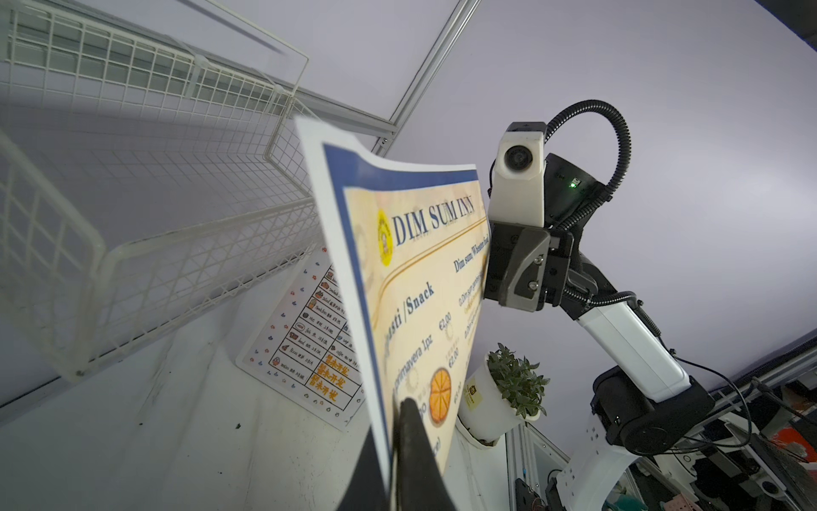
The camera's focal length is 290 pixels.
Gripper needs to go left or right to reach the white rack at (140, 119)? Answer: left
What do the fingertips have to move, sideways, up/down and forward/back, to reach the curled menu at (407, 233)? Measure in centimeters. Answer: right 0.2 centimetres, up 4.8 centimetres, forward 3.0 centimetres
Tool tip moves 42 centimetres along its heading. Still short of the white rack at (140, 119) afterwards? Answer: no
